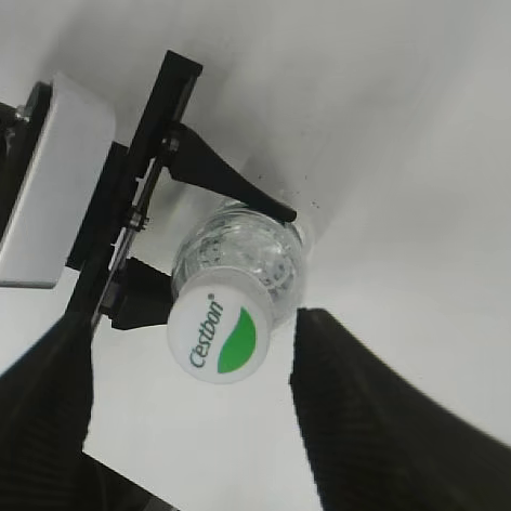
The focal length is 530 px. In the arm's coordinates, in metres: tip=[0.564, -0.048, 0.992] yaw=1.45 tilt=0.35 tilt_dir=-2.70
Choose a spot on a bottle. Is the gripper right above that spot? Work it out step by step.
Bottle: pixel (246, 254)
Where the gripper would land: (216, 308)
Offset right in the image ≈ 0.004 m
Offset up in the image ≈ 0.007 m
Image right, in the arm's axes = (cos(yaw), sin(yaw)) = (cos(1.45), sin(1.45)) = (0.121, 0.993)
Image up, in the arm's axes = (-sin(yaw), cos(yaw)) = (-0.993, 0.121)
Move = offset right × image right + offset up × image up = 0.004 × (0.121, 0.993) + 0.007 × (-0.993, 0.121) = (-0.006, 0.005) m
Target = tip + move = (0.564, -0.048) + (-0.006, 0.005) = (0.558, -0.043) m
Distance to move = √((-0.006)² + 0.005²) = 0.008 m
Lined up (within 0.02 m)? 0.008 < 0.02, so yes
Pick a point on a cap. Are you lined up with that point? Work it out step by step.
Cap: pixel (219, 335)
Where the gripper would land: (216, 308)
Offset right in the image ≈ 0.001 m
Offset up in the image ≈ -0.008 m
Image right, in the arm's axes = (cos(yaw), sin(yaw)) = (cos(1.45), sin(1.45)) = (0.121, 0.993)
Image up, in the arm's axes = (-sin(yaw), cos(yaw)) = (-0.993, 0.121)
Move = offset right × image right + offset up × image up = 0.001 × (0.121, 0.993) + (-0.008) × (-0.993, 0.121) = (0.008, 0.000) m
Target = tip + move = (0.564, -0.048) + (0.008, 0.000) = (0.572, -0.048) m
Distance to move = √(0.008² + 0.000²) = 0.008 m
Lined up (within 0.02 m)? 0.008 < 0.02, so yes
